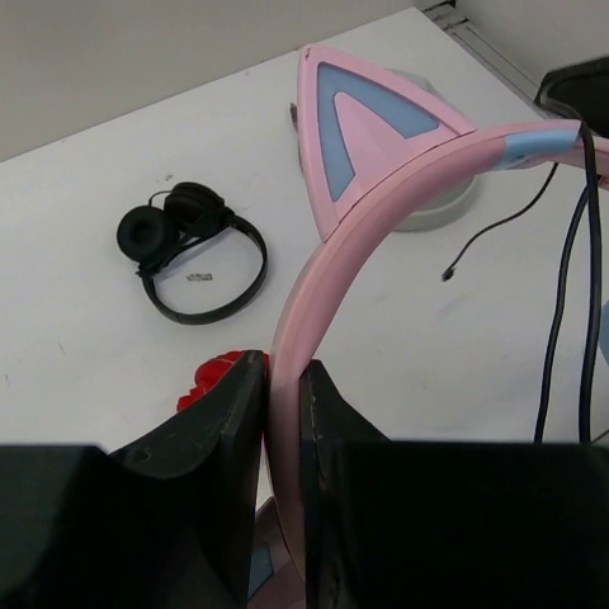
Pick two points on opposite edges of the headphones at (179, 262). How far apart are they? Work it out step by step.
Physical size ≈ 14.3 cm
Edges: (143, 287), (244, 220)
Size in the image = √((244 - 143)² + (287 - 220)²) = 121 px
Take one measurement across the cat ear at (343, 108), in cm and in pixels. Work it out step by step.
Physical size ≈ 4.1 cm
Edges: (301, 52), (390, 172)
Size in the image = √((390 - 301)² + (172 - 52)²) = 149 px
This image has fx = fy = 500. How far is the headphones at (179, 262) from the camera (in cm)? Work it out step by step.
Depth = focal length · physical size / size in the image = 500 · 14.3 / 121 = 59.1 cm
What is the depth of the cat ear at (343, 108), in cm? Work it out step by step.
Depth = focal length · physical size / size in the image = 500 · 4.1 / 149 = 13.8 cm
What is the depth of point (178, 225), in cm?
59.8
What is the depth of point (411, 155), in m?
0.134
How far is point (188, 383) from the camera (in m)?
0.541
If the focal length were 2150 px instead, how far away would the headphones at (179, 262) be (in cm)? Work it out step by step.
Depth = focal length · physical size / size in the image = 2150 · 14.3 / 121 = 254.1 cm
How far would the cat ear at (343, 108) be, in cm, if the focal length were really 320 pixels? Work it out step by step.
Depth = focal length · physical size / size in the image = 320 · 4.1 / 149 = 8.8 cm
